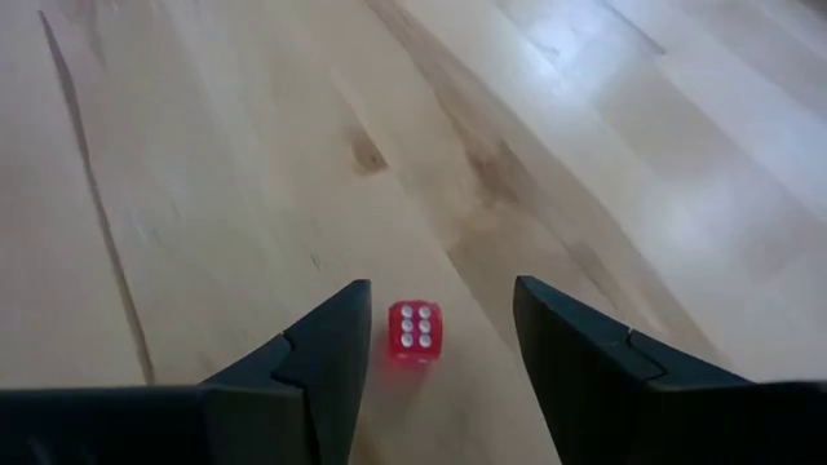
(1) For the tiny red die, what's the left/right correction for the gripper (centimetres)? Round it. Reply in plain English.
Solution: 1cm left or so.
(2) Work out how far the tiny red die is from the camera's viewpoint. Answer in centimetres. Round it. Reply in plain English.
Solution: Around 10cm.
